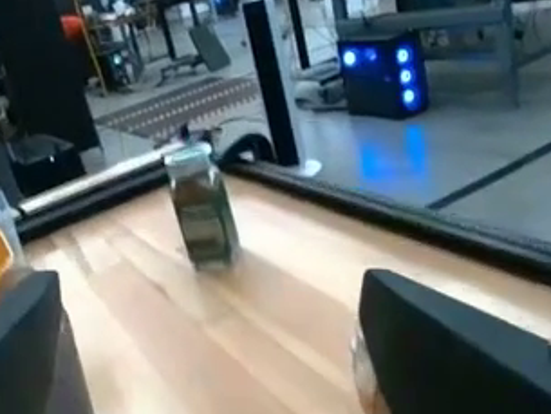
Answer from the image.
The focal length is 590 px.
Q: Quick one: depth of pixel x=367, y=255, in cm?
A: 52.0 cm.
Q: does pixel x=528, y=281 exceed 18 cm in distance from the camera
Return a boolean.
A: True
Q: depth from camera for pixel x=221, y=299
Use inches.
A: 19.5 in.
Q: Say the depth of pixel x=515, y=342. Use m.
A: 0.083 m.
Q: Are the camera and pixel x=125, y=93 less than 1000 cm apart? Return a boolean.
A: True
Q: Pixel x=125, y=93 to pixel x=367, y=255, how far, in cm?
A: 385.2 cm.
